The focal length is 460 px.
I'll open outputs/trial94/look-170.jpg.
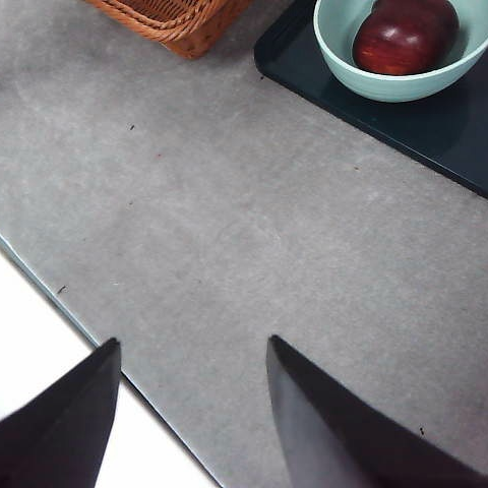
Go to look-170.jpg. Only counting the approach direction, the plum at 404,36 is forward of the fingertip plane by 23.3 centimeters.
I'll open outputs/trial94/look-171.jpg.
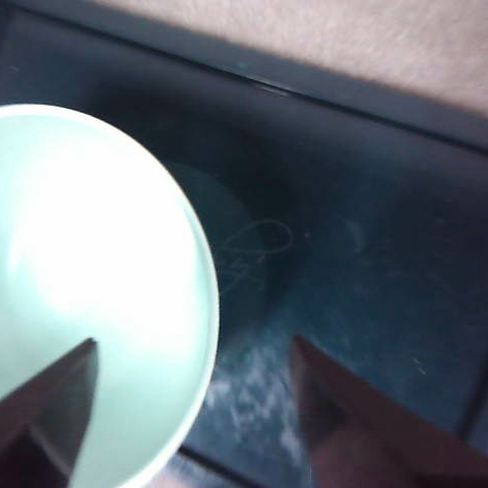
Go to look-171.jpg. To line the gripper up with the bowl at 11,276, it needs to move 7.5 centimeters to the left.
